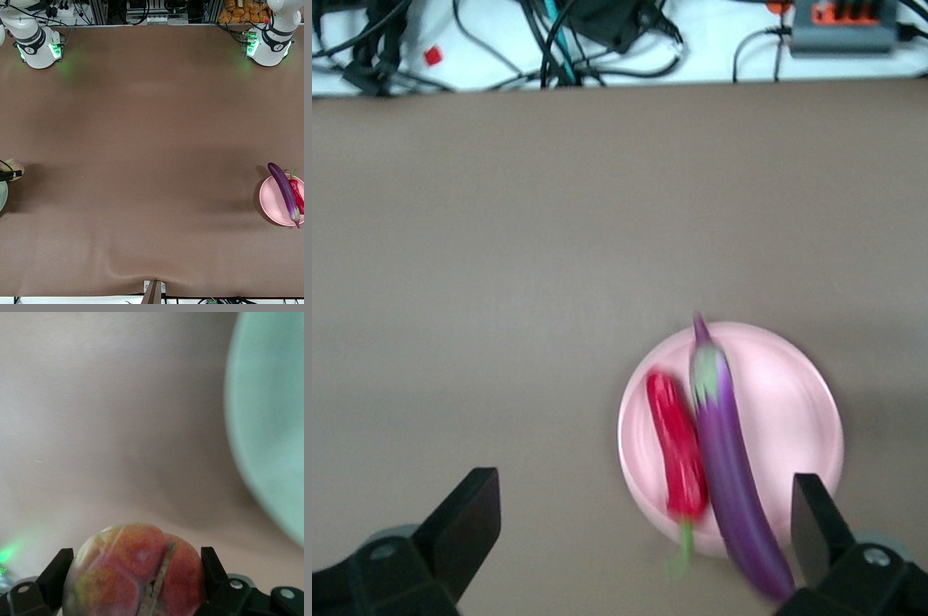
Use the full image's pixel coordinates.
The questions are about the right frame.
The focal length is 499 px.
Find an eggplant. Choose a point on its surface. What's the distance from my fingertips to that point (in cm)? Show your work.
Where the fingertips would meet: at (646, 501), depth ≈ 16.4 cm
Eggplant: at (731, 476), depth ≈ 41.0 cm
Forward = object depth − fingertip depth = 41.0 − 16.4 = 24.6 cm
Right of the fingertips ≈ 5.5 cm
Down from the fingertips ≈ 7.2 cm
Straight-line distance = √(forward² + right² + down²) = √(24.6² + 5.5² + 7.2²) = 26.2 cm
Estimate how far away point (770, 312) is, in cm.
46.9
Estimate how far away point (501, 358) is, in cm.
49.9
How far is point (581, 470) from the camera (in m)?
0.486
